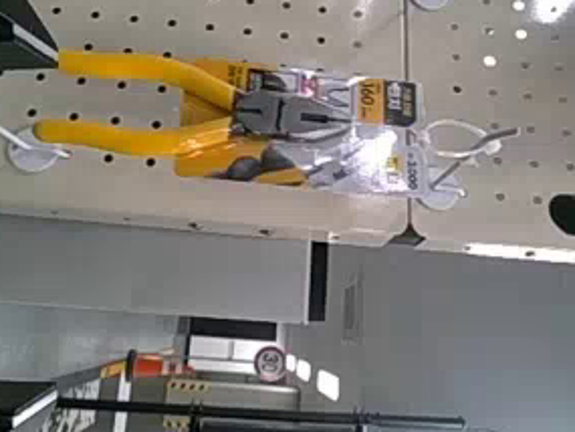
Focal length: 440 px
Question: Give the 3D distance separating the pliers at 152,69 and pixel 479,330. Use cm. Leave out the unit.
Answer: 238.6

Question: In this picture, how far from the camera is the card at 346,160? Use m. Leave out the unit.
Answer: 0.234

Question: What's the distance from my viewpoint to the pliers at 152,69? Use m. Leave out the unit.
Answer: 0.223

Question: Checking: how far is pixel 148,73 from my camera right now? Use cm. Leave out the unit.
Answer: 22.3

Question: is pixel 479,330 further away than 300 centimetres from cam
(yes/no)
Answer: No.

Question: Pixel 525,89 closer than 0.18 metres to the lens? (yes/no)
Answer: No.

